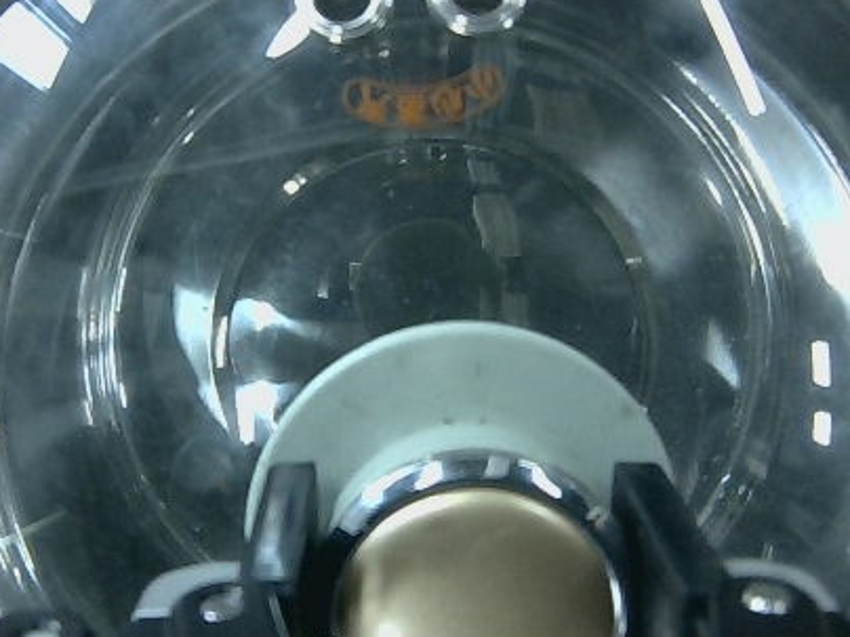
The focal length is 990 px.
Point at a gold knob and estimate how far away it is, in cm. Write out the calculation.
Position in the image: (474, 614)
Opposite edges: (339, 617), (613, 617)
Span in pixels = 613 − 339 = 274 px
Physical span ≈ 3.6 cm
Distance from the camera = focal length × physical span ÷ span in pixels = 990 × 3.6 ÷ 274 = 13.0 cm
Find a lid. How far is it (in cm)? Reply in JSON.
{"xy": [362, 78], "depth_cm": 19.2}
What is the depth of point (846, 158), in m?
0.185
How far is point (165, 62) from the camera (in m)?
0.182
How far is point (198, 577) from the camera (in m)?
0.120
